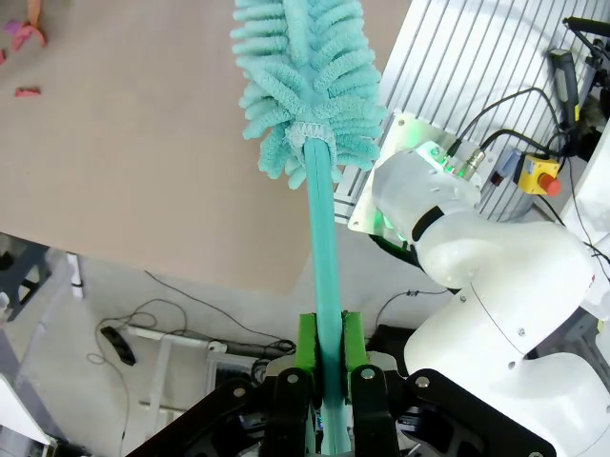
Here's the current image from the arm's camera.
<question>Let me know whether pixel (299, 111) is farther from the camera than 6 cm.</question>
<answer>yep</answer>
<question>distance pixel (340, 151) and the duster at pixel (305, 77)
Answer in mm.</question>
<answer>I'd say 37 mm.</answer>
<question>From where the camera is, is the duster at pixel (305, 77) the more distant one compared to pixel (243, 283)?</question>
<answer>nope</answer>
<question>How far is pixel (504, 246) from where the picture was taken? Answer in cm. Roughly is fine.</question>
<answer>Its depth is about 34 cm.</answer>
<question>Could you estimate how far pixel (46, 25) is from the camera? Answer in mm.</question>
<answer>Its depth is about 284 mm.</answer>
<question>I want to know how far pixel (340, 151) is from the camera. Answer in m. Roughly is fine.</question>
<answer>Around 0.15 m.</answer>
